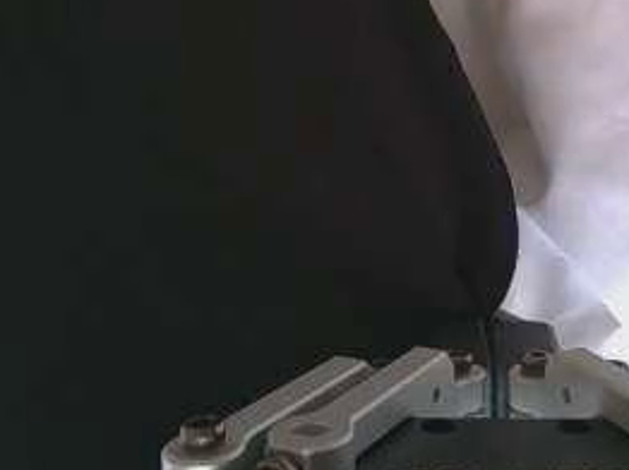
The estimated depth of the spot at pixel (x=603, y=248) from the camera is 289 millimetres.
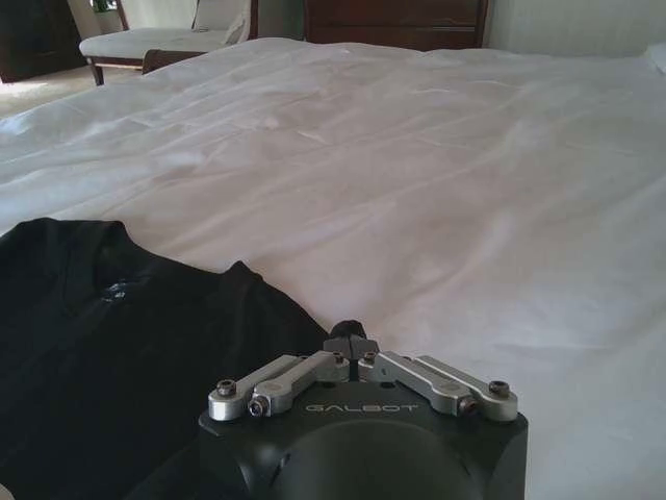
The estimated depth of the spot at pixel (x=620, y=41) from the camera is 2450 millimetres.
